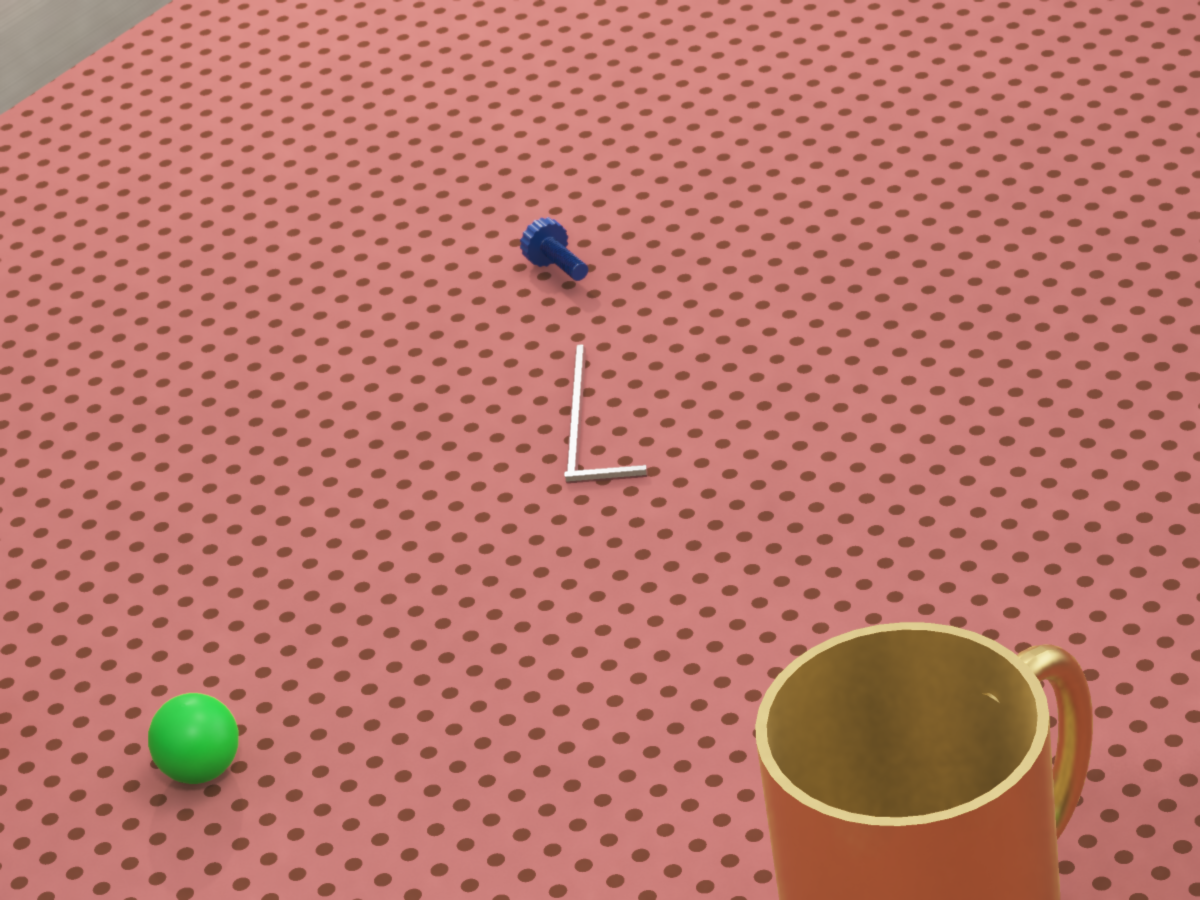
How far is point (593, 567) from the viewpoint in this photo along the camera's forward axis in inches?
41.62

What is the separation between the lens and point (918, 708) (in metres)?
0.86

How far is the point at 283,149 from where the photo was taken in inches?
51.31

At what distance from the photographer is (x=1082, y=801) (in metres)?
0.94

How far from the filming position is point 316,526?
109.6 cm

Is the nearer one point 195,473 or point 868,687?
point 868,687

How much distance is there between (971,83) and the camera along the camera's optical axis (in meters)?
1.27

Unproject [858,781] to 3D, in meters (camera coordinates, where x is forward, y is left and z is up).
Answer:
(0.874, -0.074, -0.095)

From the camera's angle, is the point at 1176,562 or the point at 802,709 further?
the point at 1176,562

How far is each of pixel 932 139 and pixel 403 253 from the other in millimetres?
221

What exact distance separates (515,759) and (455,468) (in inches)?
6.24

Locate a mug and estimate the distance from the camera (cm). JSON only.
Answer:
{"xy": [919, 756], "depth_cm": 87.1}

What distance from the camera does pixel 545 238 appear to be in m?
1.20

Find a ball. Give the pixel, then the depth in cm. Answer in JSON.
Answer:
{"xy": [193, 738], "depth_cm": 97.9}

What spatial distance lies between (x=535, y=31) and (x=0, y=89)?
0.27m

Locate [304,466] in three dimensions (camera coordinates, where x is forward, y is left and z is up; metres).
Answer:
(1.125, 0.109, -0.006)

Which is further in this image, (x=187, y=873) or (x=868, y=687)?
(x=187, y=873)

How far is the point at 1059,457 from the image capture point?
107.0 centimetres

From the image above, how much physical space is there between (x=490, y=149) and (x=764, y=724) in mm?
511
